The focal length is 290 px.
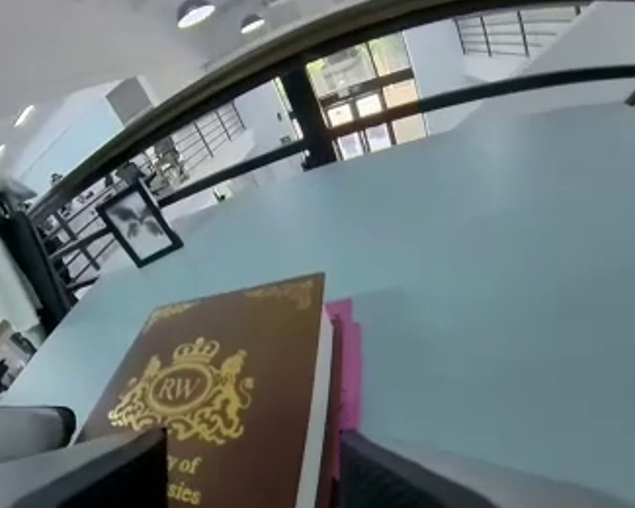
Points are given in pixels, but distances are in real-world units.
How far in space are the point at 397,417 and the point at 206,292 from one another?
28.5 centimetres

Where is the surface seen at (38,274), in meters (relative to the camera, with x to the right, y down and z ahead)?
(-0.776, 0.039, 0.596)

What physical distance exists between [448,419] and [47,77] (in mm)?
4599

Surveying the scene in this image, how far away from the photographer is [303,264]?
0.35 m

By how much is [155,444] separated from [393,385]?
161 mm

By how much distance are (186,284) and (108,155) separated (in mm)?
613

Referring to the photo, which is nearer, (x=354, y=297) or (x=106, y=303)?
(x=354, y=297)

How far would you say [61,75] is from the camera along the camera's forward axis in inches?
102.44

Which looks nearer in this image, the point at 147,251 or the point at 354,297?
the point at 354,297

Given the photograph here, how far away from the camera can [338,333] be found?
0.21m

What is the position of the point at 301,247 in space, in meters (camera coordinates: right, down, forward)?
(-0.020, -0.009, 0.382)

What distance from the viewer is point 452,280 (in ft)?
0.84

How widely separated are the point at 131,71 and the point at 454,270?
5496 millimetres

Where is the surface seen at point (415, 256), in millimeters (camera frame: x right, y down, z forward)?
(98, 2, 299)

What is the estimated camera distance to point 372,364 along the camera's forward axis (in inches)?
8.36

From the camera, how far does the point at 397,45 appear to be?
5602 mm

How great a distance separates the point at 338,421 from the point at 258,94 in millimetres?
7308

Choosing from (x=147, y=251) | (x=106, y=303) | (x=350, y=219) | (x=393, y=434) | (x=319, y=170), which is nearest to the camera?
(x=393, y=434)

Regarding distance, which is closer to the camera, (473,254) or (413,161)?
(473,254)

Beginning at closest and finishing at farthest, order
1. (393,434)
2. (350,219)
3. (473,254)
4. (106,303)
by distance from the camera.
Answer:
(393,434) → (473,254) → (350,219) → (106,303)

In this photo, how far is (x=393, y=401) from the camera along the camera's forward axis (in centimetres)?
18.3

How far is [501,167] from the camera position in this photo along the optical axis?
15.39 inches

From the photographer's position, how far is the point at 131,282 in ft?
1.59
